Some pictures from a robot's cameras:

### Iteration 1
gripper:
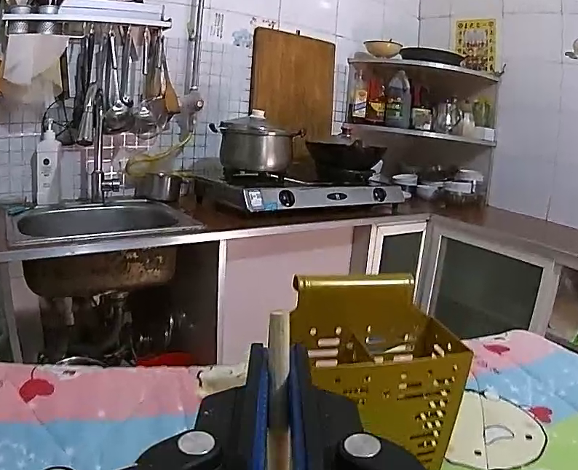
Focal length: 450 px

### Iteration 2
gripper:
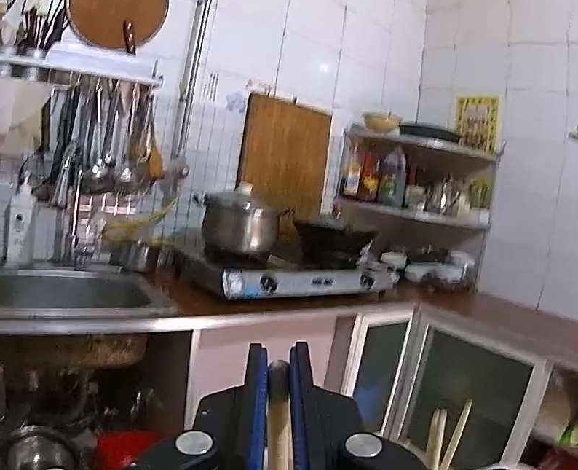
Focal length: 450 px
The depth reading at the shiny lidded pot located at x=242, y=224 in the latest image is 133 cm.
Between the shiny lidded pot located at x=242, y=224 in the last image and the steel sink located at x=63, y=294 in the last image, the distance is 55 cm.
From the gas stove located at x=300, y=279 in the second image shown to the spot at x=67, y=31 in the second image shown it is 110 cm.
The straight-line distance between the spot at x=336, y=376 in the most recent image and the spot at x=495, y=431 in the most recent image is 60 cm.
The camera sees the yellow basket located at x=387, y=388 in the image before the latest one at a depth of 31 cm.
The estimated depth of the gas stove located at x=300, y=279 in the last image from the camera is 134 cm.
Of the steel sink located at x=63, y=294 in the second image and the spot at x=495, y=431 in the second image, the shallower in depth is the steel sink located at x=63, y=294 in the second image.
